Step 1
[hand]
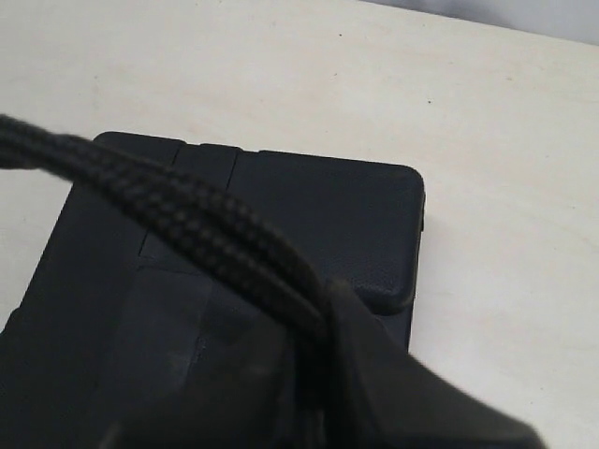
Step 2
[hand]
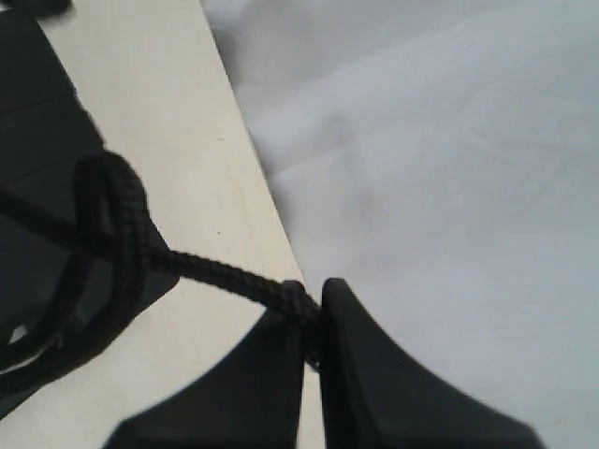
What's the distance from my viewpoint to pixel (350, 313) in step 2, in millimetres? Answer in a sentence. The camera is separated from pixel (350, 313) in step 2 by 95 millimetres.
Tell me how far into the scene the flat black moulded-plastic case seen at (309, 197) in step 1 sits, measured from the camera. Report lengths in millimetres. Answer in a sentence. The z-distance from the camera to the flat black moulded-plastic case seen at (309, 197) in step 1 is 261 millimetres.
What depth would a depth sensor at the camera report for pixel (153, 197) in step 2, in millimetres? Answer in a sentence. The distance from the camera to pixel (153, 197) in step 2 is 409 millimetres.
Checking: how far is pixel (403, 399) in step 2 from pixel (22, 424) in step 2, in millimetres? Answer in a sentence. The estimated distance from pixel (22, 424) in step 2 to pixel (403, 399) in step 2 is 319 millimetres.
